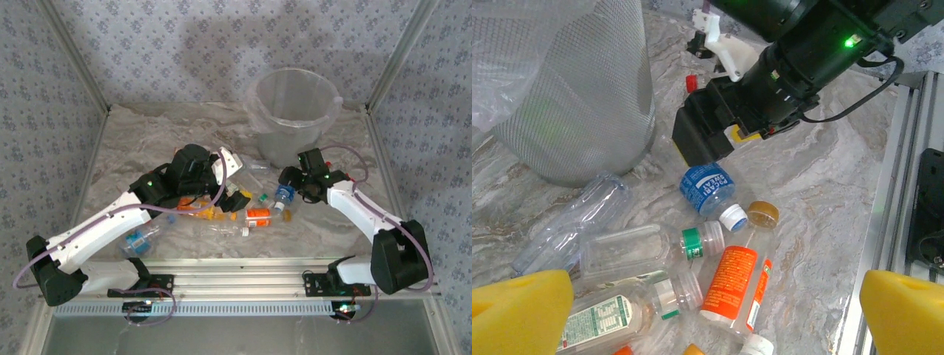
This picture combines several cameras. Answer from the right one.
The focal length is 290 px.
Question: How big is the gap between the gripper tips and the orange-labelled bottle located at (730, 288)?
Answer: Looks like 0.216 meters.

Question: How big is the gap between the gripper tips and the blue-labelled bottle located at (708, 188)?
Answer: Looks like 0.263 meters.

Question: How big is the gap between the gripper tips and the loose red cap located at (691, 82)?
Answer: Looks like 0.440 meters.

